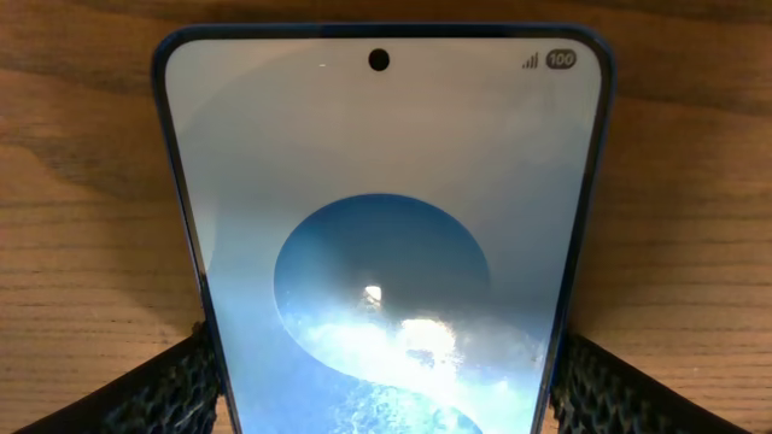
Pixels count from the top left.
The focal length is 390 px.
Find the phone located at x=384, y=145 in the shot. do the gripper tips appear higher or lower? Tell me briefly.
In the shot, the gripper tips appear lower than the phone located at x=384, y=145.
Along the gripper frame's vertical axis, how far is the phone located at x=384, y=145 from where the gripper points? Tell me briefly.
Around 53 mm up, I think.
